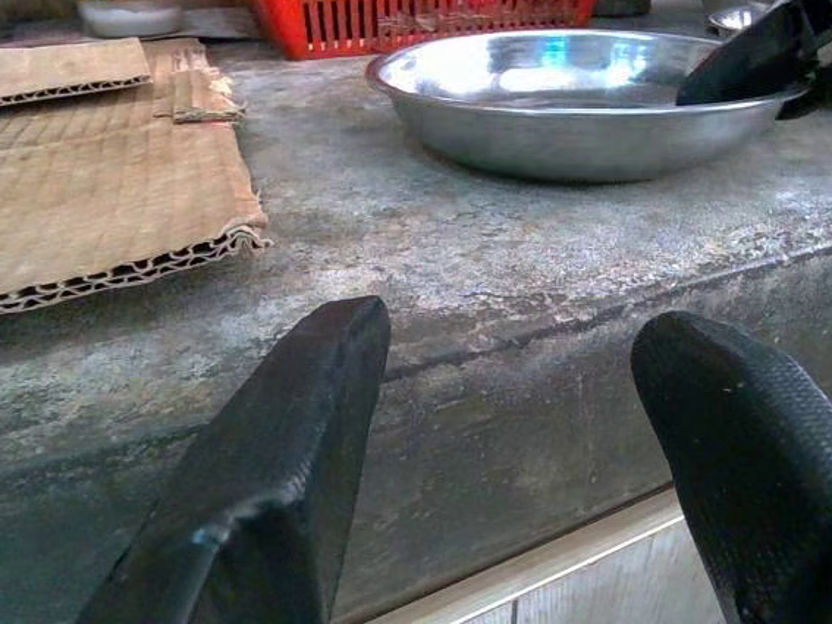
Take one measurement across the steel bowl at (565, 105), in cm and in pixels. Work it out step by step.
Physical size ≈ 12.9 cm
Opposite edges: (393, 105), (782, 105)
Size in the image = 782 − 393 = 389 px
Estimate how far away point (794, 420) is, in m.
0.065
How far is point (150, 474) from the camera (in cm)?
10.7
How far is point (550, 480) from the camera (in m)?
0.158
